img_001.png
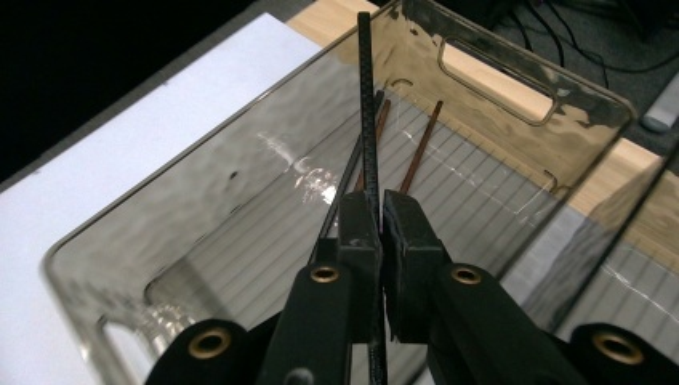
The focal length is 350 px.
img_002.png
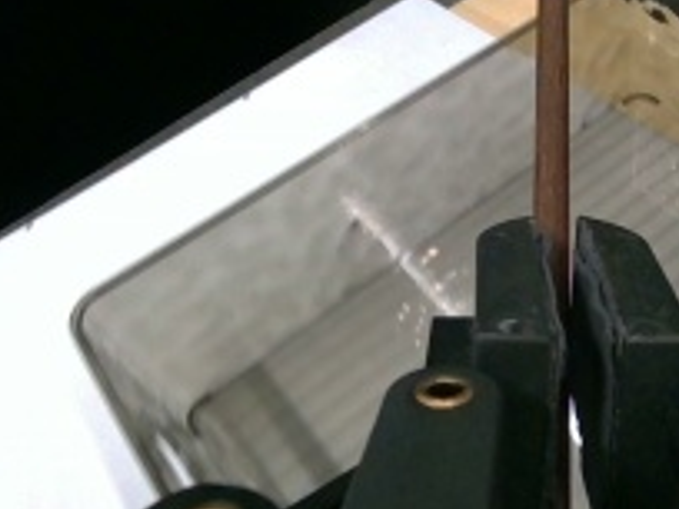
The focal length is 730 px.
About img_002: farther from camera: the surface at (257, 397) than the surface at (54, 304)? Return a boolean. False
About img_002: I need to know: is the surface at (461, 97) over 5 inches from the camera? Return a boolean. True
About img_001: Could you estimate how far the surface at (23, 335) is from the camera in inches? 8.8 inches
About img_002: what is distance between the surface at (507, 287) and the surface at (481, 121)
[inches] 8.8 inches
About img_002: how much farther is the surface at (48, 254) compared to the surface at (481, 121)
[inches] 3.3 inches
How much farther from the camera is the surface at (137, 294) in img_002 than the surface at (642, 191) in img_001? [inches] 3.8 inches
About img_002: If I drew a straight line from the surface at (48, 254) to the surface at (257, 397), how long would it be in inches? 5.7 inches
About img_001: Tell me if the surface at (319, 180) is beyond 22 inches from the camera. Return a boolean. False
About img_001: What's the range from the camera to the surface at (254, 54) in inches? 12.6 inches
